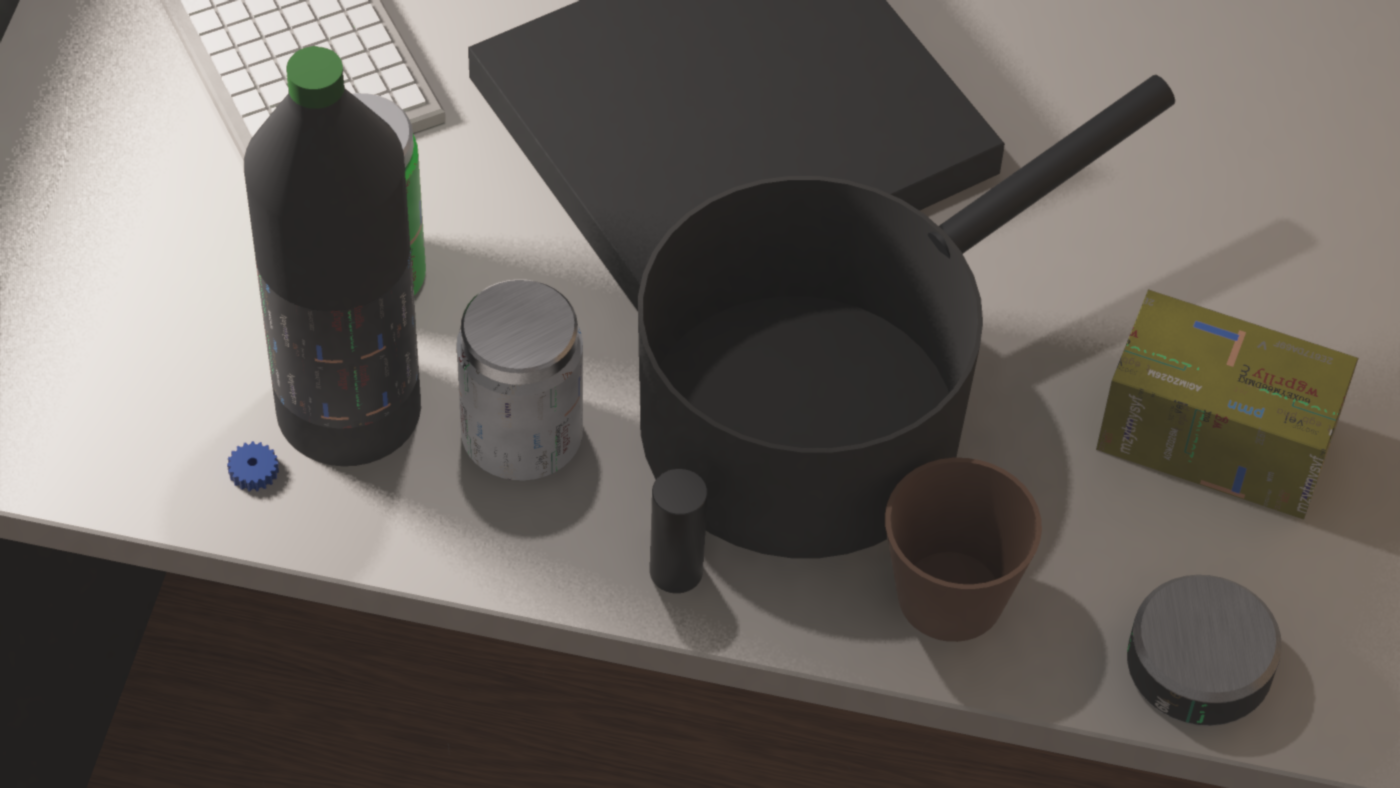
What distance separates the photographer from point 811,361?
201.4 cm

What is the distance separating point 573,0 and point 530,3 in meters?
0.03

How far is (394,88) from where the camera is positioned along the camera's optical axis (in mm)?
2116

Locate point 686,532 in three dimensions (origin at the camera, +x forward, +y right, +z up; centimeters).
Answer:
(186.6, -0.8, -7.9)

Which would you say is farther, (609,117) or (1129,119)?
(609,117)

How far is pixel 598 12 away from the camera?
2138 mm

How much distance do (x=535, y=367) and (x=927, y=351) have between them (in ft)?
0.90

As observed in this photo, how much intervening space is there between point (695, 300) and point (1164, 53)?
39.1cm

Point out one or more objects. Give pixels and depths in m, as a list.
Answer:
- pot (826, 341): 2.023 m
- cup (959, 545): 1.932 m

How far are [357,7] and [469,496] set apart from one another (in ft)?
1.26

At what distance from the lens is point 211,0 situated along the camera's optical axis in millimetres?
2158

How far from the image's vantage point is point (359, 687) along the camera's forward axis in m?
2.78

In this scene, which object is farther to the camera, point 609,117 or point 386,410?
point 609,117

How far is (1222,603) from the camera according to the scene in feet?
6.18

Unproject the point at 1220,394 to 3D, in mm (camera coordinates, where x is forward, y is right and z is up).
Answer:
(1923, 305, 0)

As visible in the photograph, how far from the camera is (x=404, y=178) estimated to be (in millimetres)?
1807

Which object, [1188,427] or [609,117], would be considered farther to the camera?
[609,117]

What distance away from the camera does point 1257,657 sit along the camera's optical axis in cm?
186.5
